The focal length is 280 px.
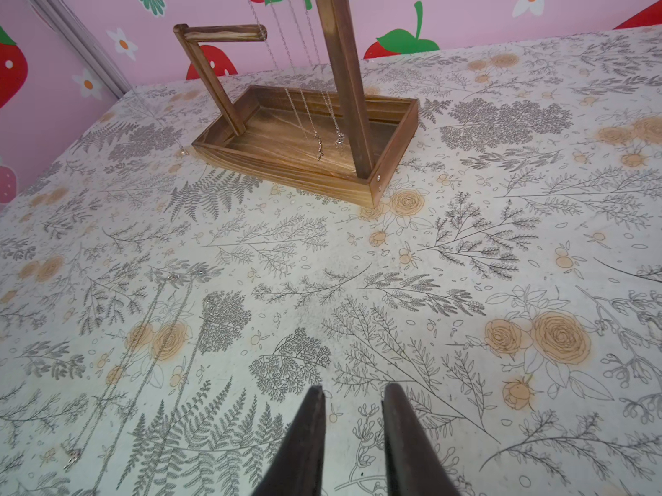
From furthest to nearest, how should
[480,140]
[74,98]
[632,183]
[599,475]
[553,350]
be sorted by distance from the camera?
[74,98] → [480,140] → [632,183] → [553,350] → [599,475]

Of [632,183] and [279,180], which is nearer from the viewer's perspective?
[632,183]

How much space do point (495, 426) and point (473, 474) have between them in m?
0.03

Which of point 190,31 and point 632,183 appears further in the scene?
point 190,31

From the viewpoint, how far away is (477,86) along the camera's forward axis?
39.7 centimetres

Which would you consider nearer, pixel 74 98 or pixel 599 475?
pixel 599 475

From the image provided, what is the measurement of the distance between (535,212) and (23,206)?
0.80 metres

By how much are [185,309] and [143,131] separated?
1.451 ft

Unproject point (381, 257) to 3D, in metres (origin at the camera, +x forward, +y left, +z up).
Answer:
(0.288, -0.052, -0.009)

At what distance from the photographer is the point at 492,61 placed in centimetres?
42.3

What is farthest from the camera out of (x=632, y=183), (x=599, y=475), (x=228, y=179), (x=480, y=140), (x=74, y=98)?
(x=74, y=98)

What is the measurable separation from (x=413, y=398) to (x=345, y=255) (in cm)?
14.1

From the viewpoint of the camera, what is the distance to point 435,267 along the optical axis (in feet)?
0.87

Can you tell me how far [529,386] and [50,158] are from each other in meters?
0.92

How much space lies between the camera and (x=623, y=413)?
0.575ft

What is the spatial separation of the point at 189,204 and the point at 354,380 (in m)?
0.33

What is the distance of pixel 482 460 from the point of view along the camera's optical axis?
185mm

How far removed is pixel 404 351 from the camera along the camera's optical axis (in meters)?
0.23

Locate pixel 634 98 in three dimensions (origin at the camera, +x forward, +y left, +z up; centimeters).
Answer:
(31.0, -36.8, 16.9)

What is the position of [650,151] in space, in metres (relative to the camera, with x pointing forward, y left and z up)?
(0.269, -0.335, 0.094)

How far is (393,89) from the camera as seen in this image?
45.2 centimetres

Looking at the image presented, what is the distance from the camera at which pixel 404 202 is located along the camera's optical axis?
0.32m

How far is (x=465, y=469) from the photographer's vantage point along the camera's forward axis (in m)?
0.18
